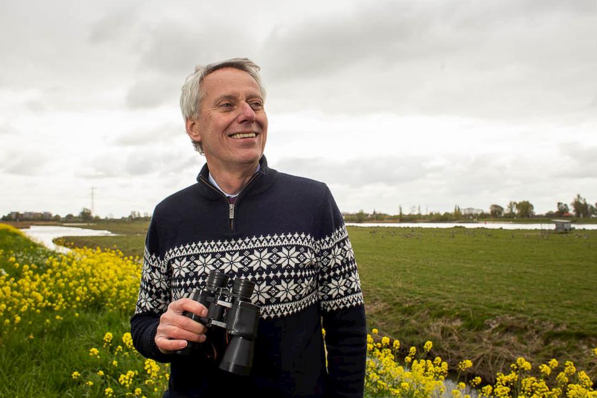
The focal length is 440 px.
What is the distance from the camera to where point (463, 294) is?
483 inches

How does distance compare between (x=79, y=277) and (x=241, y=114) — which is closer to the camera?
(x=241, y=114)

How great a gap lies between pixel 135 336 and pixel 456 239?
3166 cm

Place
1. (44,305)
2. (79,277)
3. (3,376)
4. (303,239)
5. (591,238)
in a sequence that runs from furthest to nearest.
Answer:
(591,238), (79,277), (44,305), (3,376), (303,239)

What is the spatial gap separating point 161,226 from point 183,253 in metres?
0.24

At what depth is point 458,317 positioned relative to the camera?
404 inches

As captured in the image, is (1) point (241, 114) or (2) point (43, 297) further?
(2) point (43, 297)

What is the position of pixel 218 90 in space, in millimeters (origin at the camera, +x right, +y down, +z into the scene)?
(-396, -533, 2183)

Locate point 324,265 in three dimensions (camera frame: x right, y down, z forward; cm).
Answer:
(12, 32, 211)

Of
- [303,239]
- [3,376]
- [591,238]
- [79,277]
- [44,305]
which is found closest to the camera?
[303,239]

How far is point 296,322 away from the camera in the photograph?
2069 millimetres

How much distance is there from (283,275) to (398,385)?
4.19 meters

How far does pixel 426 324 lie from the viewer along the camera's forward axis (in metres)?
10.2

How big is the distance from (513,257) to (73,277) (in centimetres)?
1781

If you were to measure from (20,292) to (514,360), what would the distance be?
29.0ft

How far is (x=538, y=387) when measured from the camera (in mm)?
5053

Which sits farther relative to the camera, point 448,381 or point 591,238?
point 591,238

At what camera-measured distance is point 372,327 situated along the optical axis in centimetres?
1024

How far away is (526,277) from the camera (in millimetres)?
14559

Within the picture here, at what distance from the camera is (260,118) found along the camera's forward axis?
2.21 meters

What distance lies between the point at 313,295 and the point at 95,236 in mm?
48437

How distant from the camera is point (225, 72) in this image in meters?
2.22

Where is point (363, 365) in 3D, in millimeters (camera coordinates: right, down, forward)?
(310, 797, 2115)
